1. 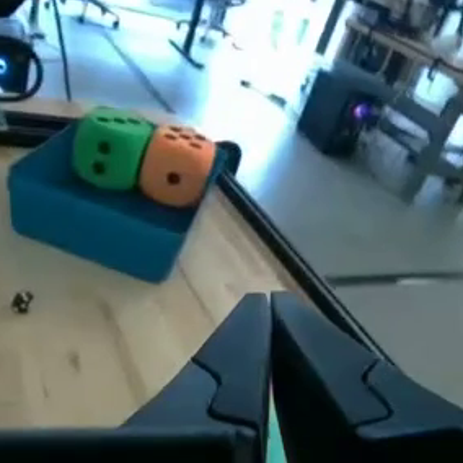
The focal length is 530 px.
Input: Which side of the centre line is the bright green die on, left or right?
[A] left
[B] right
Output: A
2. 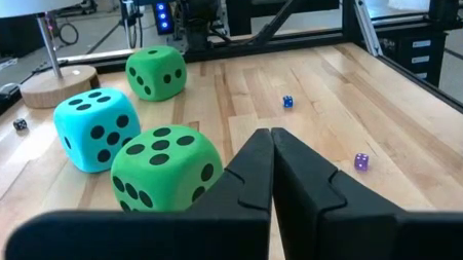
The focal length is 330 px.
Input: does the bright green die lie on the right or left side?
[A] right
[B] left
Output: B
